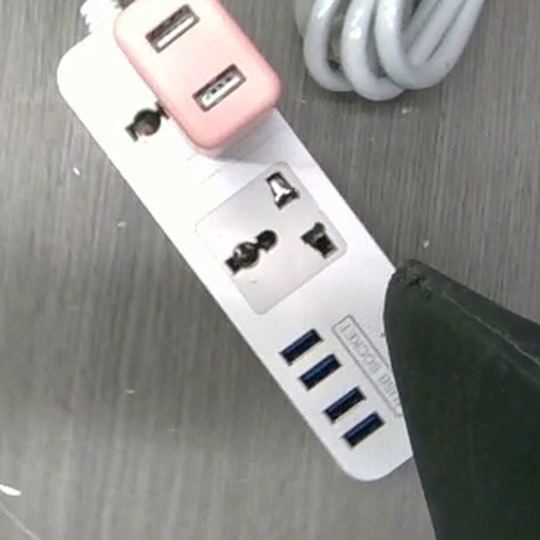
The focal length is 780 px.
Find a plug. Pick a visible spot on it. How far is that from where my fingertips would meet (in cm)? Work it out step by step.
Where the fingertips would meet: at (153, 277), depth ≈ 14.9 cm
Plug: at (202, 67), depth ≈ 18.2 cm
Ahead = object depth - fingertip depth = 18.2 - 14.9 = 3.3 cm
Right of the fingertips ≈ 1.1 cm
Down from the fingertips ≈ -4.5 cm
Total distance = √(ahead² + right² + down²) = √(3.3² + 1.1² + (-4.5)²) = 5.7 cm
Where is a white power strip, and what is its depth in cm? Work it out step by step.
Location: (265, 231)
Edge pixels: (203, 281), (331, 184)
Span in pixels = √((331 - 203)² + (281 - 184)²) = 161 px
Physical span ≈ 4.8 cm
Distance from the camera = focal length · physical span / span in pixels = 780 · 4.8 / 161 = 23.3 cm
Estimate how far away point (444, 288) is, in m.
0.12
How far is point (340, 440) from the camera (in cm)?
23.0
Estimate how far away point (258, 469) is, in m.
0.26
